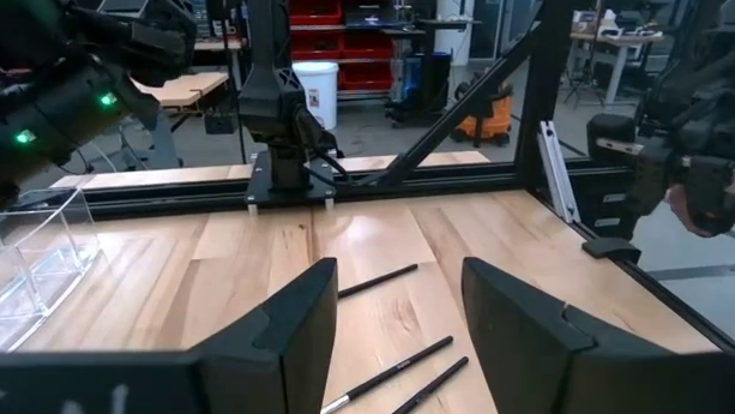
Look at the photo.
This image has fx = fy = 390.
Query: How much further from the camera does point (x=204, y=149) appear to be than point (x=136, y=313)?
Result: 2.08 m
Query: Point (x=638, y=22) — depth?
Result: 3.99 m
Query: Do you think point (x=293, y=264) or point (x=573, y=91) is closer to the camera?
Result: point (x=293, y=264)
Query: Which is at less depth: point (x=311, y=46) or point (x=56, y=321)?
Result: point (x=56, y=321)
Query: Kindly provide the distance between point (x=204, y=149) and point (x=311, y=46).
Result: 1.97 m
